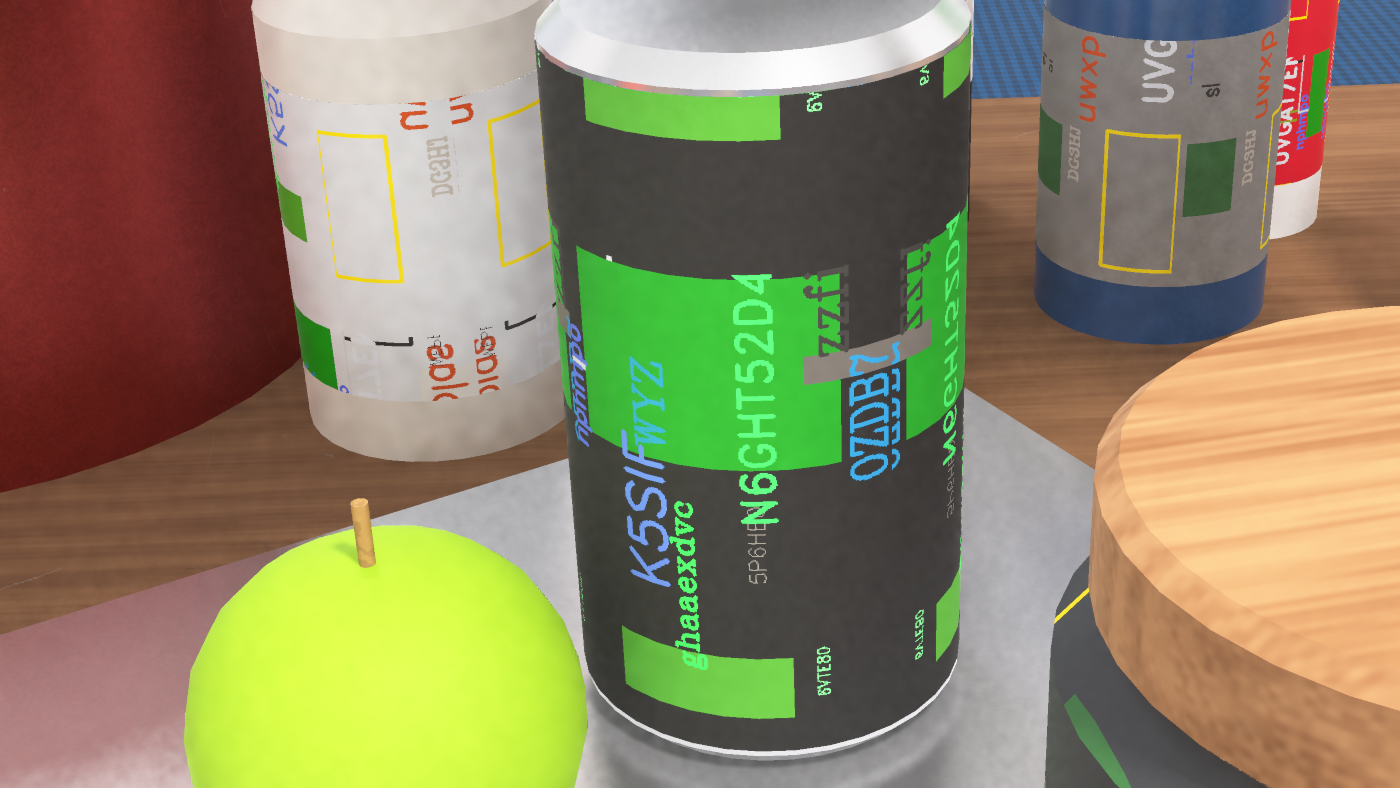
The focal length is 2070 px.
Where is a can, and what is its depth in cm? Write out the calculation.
Position in the image: (762, 357)
Opposite edges: (562, 380), (963, 380)
Span in the image = 963 - 562 = 401 px
Actual span: about 6.4 cm
Depth = focal length * actual span / span in the image = 2070 * 6.4 / 401 = 33.0 cm
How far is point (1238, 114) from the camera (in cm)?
46.9
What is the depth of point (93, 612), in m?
0.392
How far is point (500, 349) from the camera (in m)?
0.449
